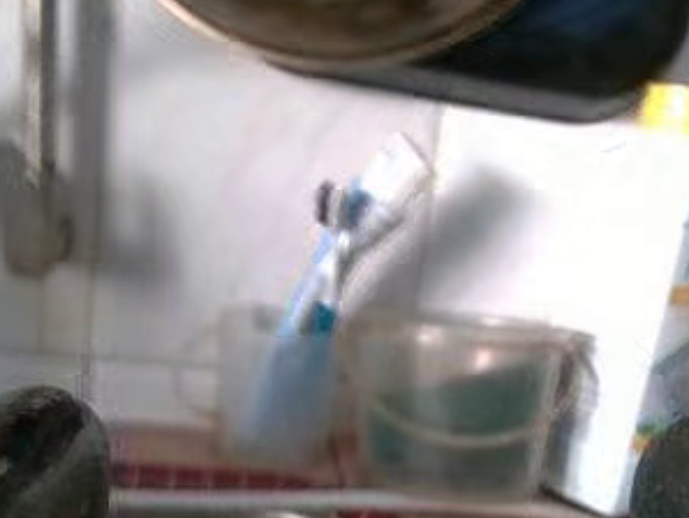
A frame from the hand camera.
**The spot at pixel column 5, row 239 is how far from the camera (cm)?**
45.5 centimeters

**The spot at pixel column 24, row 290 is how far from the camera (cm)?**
52.8 centimeters

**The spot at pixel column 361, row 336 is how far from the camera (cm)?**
47.8 centimeters

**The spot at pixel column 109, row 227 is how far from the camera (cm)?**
52.9 centimeters

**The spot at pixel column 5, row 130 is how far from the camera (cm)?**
51.1 centimeters

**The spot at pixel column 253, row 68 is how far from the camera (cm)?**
52.7 centimeters

